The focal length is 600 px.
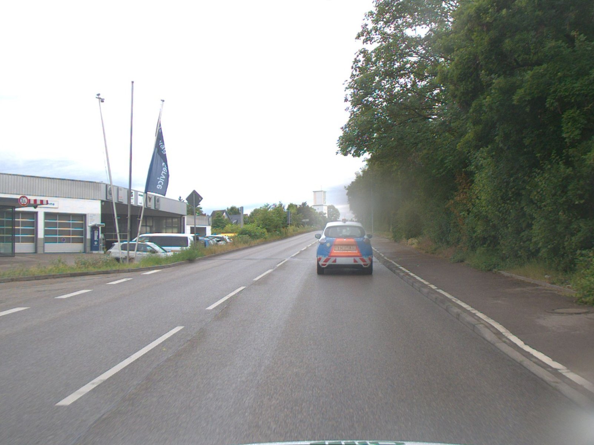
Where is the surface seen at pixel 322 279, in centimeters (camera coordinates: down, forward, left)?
(152, 1675, -72)

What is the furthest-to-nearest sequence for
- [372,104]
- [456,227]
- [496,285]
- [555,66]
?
[372,104]
[456,227]
[496,285]
[555,66]

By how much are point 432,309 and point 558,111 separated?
17.7ft

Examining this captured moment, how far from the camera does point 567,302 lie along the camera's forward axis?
10003mm

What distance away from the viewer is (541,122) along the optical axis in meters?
13.6

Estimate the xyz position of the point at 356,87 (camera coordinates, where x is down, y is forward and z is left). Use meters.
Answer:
(-5.01, 23.16, -2.31)

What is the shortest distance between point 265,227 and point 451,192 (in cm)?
3506

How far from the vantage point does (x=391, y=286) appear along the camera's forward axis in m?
14.6

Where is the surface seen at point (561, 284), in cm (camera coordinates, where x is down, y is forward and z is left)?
(119, 1182, -532)

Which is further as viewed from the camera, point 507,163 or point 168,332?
point 507,163

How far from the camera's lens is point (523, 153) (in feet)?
45.4

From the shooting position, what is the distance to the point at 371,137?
80.8 feet

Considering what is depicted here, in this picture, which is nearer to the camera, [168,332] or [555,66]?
[168,332]

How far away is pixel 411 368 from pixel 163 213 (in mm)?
63592

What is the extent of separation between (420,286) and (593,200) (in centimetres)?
406

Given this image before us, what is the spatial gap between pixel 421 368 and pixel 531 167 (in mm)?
9222

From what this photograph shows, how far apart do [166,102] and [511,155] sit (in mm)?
17206

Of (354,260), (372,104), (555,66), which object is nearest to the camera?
(555,66)

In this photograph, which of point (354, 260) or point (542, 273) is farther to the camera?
point (354, 260)

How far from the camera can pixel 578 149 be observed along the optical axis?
1126 centimetres

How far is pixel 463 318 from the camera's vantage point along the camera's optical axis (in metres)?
9.47

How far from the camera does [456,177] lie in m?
24.2

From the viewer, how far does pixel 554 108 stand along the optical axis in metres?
13.6
